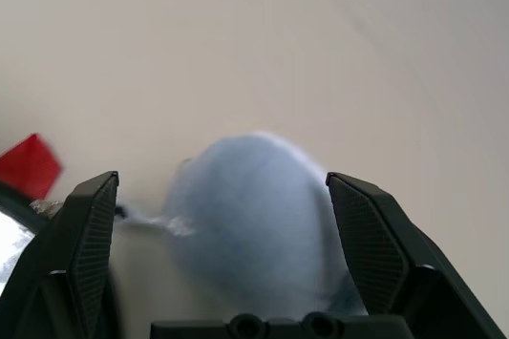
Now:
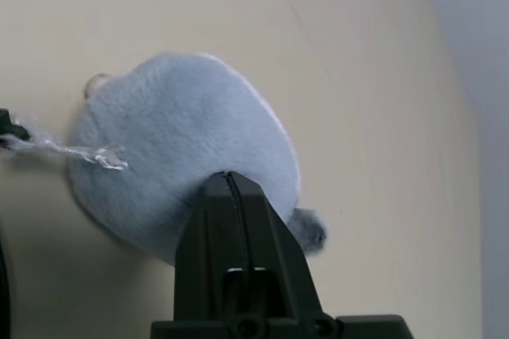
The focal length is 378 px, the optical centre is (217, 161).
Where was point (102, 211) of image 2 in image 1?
[201, 259]
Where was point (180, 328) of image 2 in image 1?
on the gripper
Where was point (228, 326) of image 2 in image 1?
on the gripper
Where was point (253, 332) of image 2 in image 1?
on the gripper
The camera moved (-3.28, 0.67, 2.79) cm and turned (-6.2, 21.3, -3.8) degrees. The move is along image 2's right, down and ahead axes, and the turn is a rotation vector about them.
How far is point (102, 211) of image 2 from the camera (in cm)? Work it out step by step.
Match in image 1: (201, 259)
Lens distortion: small
With the camera's turn undone = (201, 259) rotated by (6.2, -21.3, 3.8) degrees = (47, 217)
Shift in x = 47 - 102 = -55 px
Pixels from centre = 47 - 217 = -170 px
Depth = (focal length * move right - pixels from centre * move ahead) / shift = (378 * (-3.28) - (-170) * 2.79) / (-55) = (-1239.84 - (-474.3)) / (-55) = -765.54 / (-55) = 13.9 cm
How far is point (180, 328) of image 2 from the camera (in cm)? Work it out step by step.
Match in image 1: it moves with the camera, so can't triangulate
Depth by eye ≈ 6.4 cm
